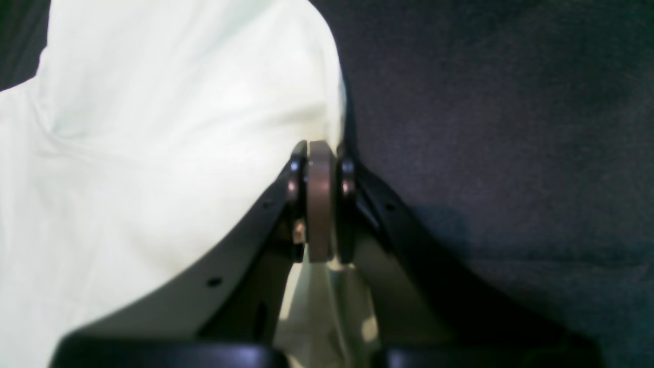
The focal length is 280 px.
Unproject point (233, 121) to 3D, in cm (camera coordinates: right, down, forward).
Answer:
(-4.7, -3.1, 14.0)

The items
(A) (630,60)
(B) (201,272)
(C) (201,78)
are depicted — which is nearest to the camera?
(B) (201,272)

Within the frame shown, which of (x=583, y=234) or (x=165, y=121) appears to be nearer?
(x=583, y=234)

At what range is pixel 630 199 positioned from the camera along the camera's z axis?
0.340ft

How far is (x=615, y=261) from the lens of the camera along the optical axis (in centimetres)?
10.5

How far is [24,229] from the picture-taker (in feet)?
0.574

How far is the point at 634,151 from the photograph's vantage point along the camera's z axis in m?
0.103

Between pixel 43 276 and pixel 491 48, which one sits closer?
pixel 491 48

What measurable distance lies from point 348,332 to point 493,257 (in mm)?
67

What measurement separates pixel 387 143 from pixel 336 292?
68 mm

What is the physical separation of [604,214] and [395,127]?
86mm

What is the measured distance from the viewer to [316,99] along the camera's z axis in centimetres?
12.7

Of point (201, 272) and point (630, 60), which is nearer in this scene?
point (201, 272)

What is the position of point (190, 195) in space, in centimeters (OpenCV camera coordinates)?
(-7.1, 0.6, 14.5)

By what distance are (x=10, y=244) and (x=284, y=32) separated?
0.734 ft

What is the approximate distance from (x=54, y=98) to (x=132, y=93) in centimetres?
5.8

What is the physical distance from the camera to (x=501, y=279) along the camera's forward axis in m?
0.113

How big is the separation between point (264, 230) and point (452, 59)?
0.104m

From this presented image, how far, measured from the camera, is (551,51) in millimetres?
109

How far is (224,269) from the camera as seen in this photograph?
0.061 m

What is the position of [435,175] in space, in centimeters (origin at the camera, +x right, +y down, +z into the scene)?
(4.5, -0.4, 11.9)

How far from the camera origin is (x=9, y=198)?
17.5 cm

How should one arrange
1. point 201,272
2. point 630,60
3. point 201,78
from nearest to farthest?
1. point 201,272
2. point 630,60
3. point 201,78
